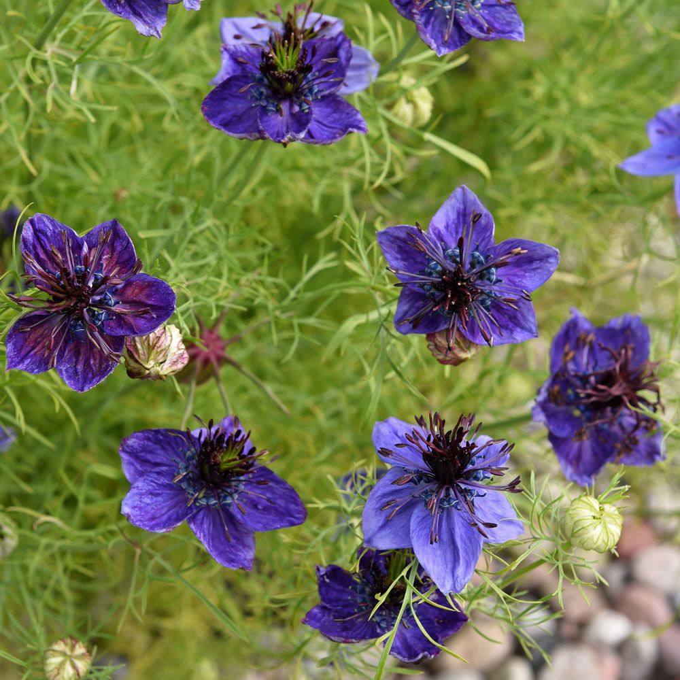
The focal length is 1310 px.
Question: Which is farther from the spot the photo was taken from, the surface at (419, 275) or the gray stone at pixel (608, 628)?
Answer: The gray stone at pixel (608, 628).

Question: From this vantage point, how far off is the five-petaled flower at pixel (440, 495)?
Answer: 10.8 inches.

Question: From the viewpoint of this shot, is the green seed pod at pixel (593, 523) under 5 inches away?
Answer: Nope.

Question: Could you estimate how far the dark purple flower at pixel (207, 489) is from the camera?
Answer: 11.5 inches.

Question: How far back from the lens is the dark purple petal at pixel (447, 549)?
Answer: 10.6 inches.

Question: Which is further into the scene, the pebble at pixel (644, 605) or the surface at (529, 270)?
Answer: The pebble at pixel (644, 605).

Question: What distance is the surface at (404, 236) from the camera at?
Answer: 11.3 inches.

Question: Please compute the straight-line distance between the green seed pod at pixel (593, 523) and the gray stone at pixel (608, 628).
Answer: 8.2 inches.

